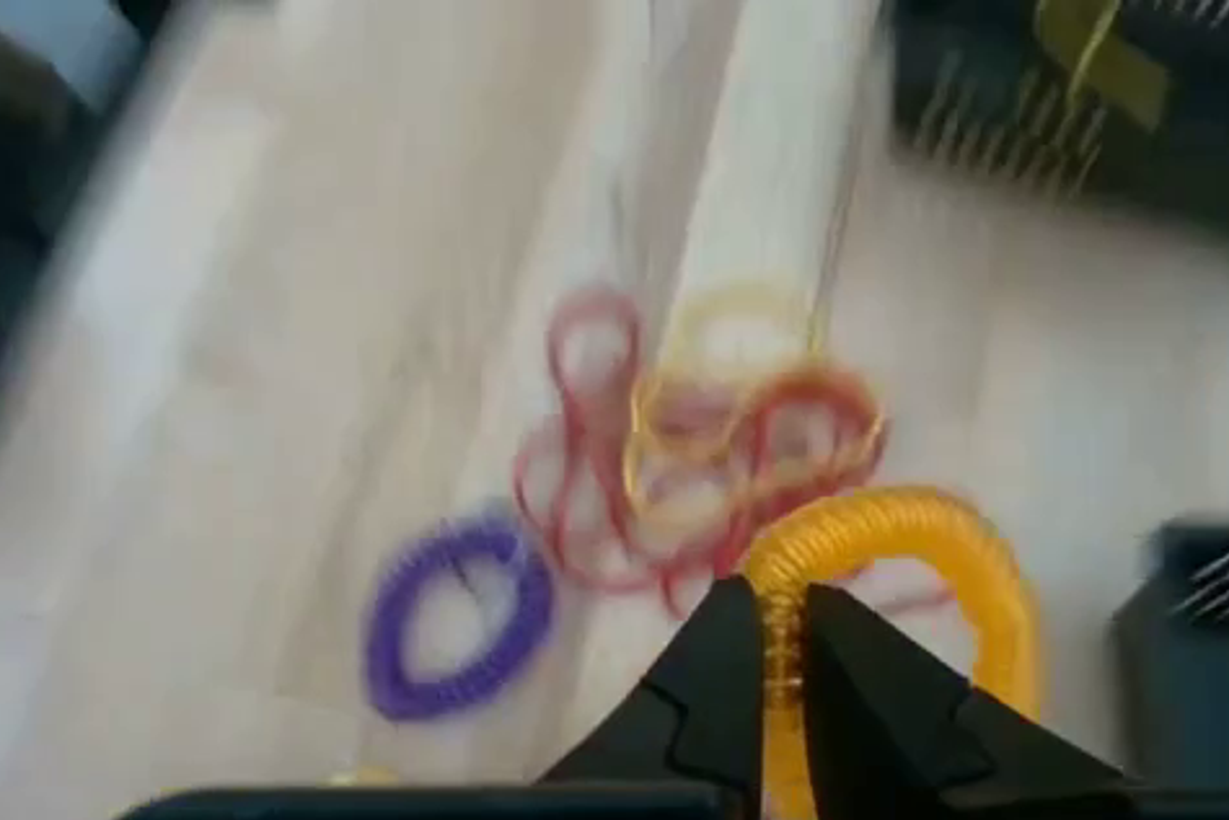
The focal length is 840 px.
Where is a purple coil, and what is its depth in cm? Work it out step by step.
Pixel: (410, 699)
Endpoints: (365, 648), (551, 586)
Span in pixels = √((551 − 365)² + (648 − 586)²) = 196 px
Actual span ≈ 5.1 cm
Depth = focal length × actual span ÷ span in pixels = 840 × 5.1 ÷ 196 = 21.9 cm
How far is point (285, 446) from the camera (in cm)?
23.6
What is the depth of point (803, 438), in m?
0.236
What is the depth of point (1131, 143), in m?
0.225
